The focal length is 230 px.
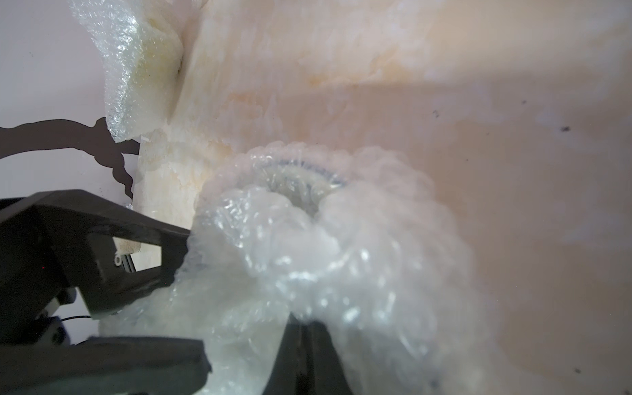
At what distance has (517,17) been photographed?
0.092 metres

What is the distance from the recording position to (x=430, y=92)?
0.364 feet

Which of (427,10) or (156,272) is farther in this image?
(156,272)

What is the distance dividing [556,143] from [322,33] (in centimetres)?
14.0

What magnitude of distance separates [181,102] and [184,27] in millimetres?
107

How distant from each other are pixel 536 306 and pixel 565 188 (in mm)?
40

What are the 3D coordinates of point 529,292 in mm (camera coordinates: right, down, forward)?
(79, 33, 88)

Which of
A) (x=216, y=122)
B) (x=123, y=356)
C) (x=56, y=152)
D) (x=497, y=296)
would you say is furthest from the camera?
(x=56, y=152)

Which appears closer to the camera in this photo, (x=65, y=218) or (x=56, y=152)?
(x=65, y=218)

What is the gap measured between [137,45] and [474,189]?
0.377 metres

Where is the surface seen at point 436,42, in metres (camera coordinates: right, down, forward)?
(0.057, -0.069, 0.110)

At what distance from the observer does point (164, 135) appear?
373mm

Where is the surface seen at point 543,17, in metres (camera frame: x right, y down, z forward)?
(0.085, -0.063, 0.087)

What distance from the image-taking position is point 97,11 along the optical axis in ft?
0.877

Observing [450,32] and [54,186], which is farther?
[54,186]

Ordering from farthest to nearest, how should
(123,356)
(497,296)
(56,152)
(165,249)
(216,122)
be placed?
(56,152), (216,122), (165,249), (497,296), (123,356)

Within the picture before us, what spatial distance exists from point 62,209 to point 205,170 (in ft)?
0.531

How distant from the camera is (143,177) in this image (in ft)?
1.487

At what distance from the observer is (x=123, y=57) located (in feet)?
0.910

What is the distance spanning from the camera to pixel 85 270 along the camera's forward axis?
0.116 metres

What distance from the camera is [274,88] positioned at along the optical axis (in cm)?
18.8

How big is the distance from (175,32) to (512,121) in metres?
0.399

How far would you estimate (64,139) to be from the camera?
0.430 m
